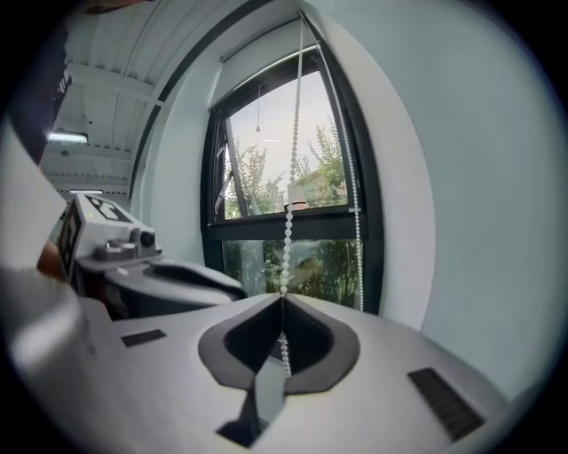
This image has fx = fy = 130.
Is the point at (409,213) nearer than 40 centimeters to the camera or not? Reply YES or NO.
YES
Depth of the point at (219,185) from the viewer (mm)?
~732 millimeters
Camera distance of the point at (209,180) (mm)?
~653 millimeters
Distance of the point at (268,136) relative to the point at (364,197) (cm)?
~61.1 centimeters
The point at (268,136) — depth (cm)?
~64.3 centimeters
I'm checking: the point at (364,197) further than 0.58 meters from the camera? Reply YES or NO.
NO
